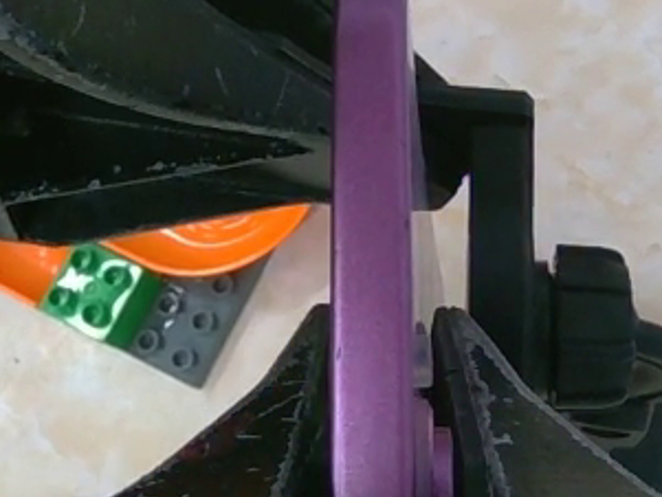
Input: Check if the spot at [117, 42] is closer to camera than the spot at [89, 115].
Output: yep
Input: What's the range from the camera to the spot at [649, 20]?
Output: Estimated at 384 mm.
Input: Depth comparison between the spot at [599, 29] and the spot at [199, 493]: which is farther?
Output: I think the spot at [599, 29].
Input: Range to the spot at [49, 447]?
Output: Looks like 391 mm.
